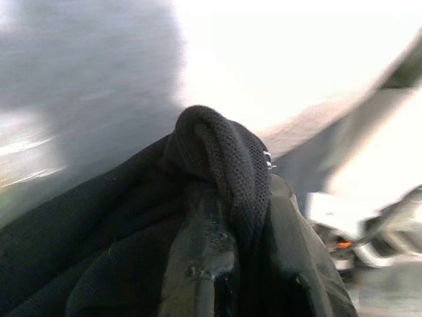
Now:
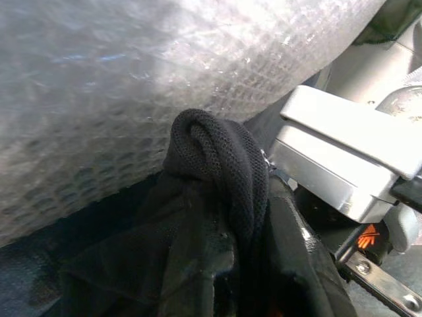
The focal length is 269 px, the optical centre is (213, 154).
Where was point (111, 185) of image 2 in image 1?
hidden
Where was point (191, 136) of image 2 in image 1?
on the gripper
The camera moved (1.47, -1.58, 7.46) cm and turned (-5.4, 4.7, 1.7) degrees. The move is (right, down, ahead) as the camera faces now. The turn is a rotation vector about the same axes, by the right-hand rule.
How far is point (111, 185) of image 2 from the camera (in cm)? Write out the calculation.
Same point in image 1: hidden, so can't triangulate
Depth ≈ 13.0 cm
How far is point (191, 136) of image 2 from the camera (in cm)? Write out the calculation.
Same point in image 1: it moves with the camera, so can't triangulate
Depth ≈ 8.2 cm
